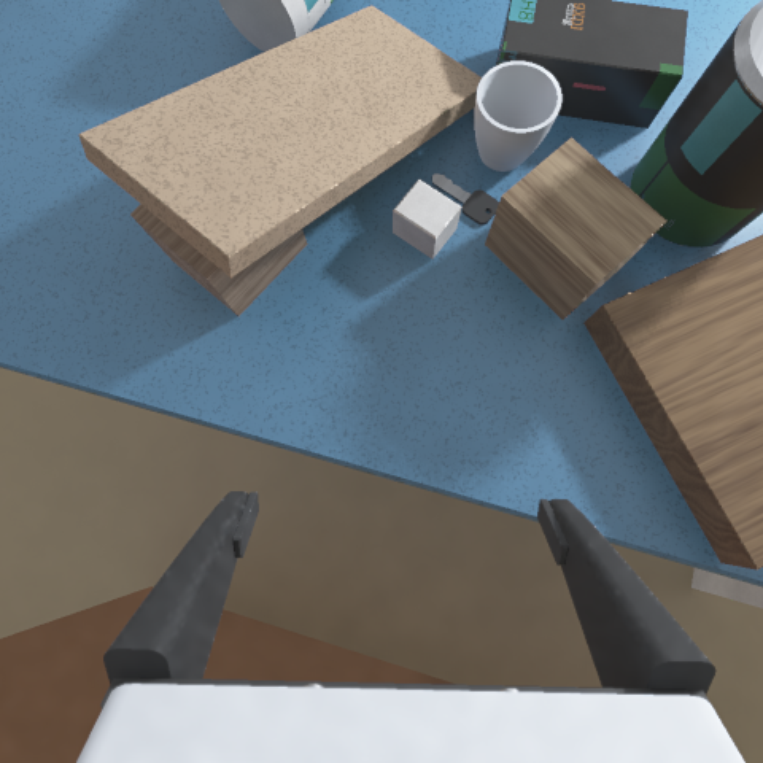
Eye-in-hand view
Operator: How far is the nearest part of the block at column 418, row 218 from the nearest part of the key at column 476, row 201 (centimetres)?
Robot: 1.1
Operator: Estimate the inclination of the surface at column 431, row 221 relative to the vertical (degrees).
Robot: 89
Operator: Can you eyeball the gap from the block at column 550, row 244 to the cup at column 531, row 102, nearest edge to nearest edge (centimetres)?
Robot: 1.7
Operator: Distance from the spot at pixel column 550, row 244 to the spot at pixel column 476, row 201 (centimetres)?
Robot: 7.9
